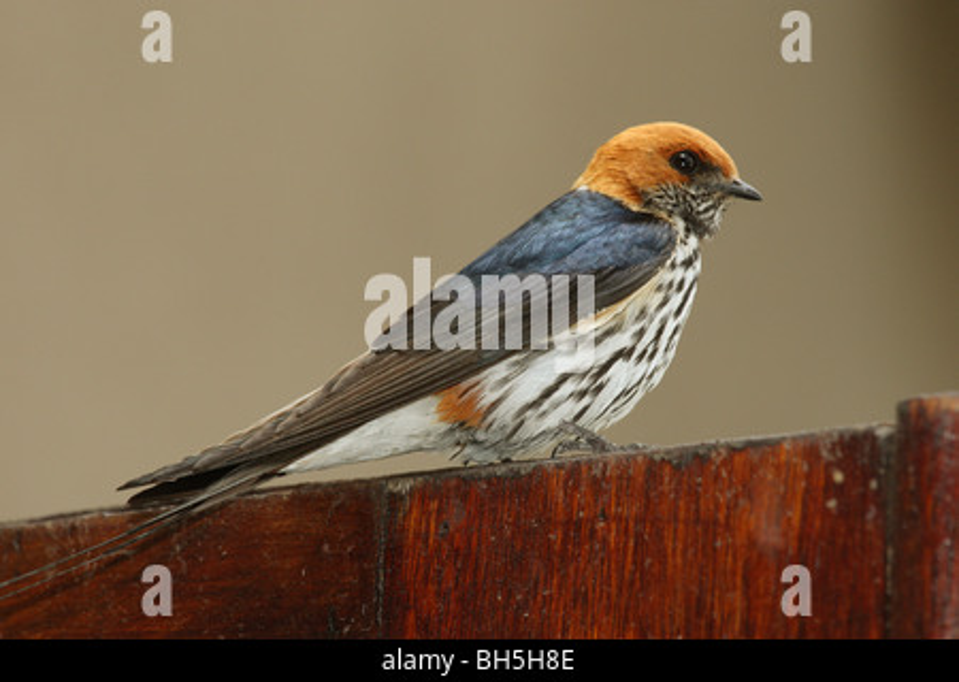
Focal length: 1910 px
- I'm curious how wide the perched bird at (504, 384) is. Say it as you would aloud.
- Four centimetres
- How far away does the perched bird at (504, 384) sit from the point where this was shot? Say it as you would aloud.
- Forty centimetres
